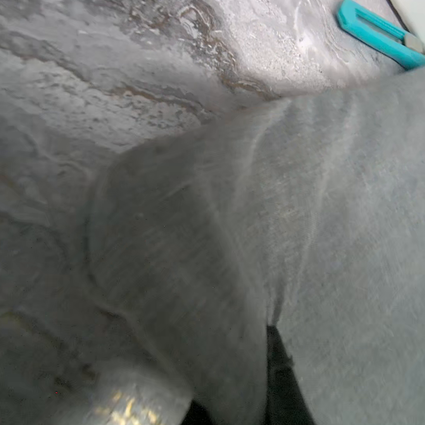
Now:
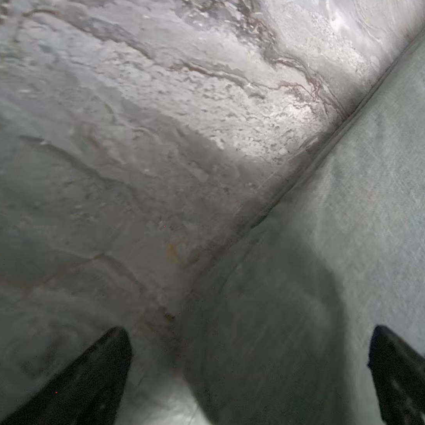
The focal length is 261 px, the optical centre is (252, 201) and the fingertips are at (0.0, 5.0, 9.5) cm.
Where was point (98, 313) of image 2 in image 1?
[2, 379]
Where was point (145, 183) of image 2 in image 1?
[70, 226]
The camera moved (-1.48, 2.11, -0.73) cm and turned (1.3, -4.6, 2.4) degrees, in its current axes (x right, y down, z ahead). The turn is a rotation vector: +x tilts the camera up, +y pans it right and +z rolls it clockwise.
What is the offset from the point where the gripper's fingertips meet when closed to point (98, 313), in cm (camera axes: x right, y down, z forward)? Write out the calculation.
Match in image 1: (2, 379)
Lens distortion: small
With the camera's turn undone = (2, 379) rotated by (-1.3, 4.6, -2.4) degrees = (43, 385)
Shift in y = 385 - 313 = 72 px
Pixels from centre = 385 - 201 = 184 px
Depth = (focal length × move down - pixels from centre × move ahead) / shift = (261 × 2.11 - 184 × (-0.73)) / 72 = (550.71 - (-134.32)) / 72 = 685.03 / 72 = 9.5 cm
Right of the camera ≈ -5.6 cm
Down from the camera ≈ 3.8 cm
Offset = (right, down, depth) - fingertips = (-5.6, 3.8, 9.5) - (0.0, 5.0, 9.5) = (-5.6, -1.2, 0.0) cm
Between the fingers? no
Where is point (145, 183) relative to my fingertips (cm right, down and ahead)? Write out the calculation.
Match in image 1: (70, 226)
Lens distortion: small
With the camera's turn undone = (70, 226) rotated by (-1.3, 4.6, -2.4) degrees = (100, 237)
Shift in y = 237 - 183 = 54 px
Pixels from centre = 237 - 201 = 36 px
Depth = (focal length × move down - pixels from centre × move ahead) / shift = (261 × 2.11 - 36 × (-0.73)) / 54 = (550.71 - (-26.28)) / 54 = 576.99 / 54 = 10.7 cm
Right of the camera = (x - centre x) × depth / focal length = (145 - 252) × 10.7 / 261 = -4.4 cm
Down from the camera = (y - centre y) × depth / focal length = (183 - 201) × 10.7 / 261 = -0.7 cm
Offset = (right, down, depth) - fingertips = (-4.4, -0.7, 10.7) - (0.0, 5.0, 9.5) = (-4.4, -5.7, 1.2) cm
Between the fingers? no
